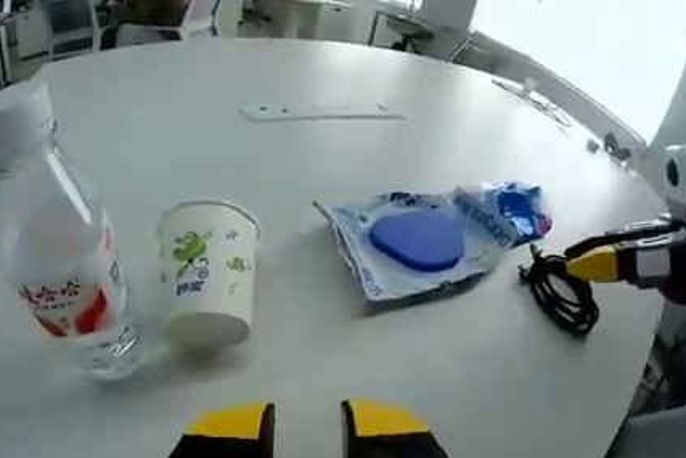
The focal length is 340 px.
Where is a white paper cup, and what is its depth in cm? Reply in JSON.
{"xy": [208, 237], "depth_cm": 19.9}
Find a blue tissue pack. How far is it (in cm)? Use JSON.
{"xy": [407, 245], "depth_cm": 29.8}
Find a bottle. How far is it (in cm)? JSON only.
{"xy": [50, 233], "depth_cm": 9.9}
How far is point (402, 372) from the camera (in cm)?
22.3
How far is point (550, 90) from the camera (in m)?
1.82
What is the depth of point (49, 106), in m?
0.09
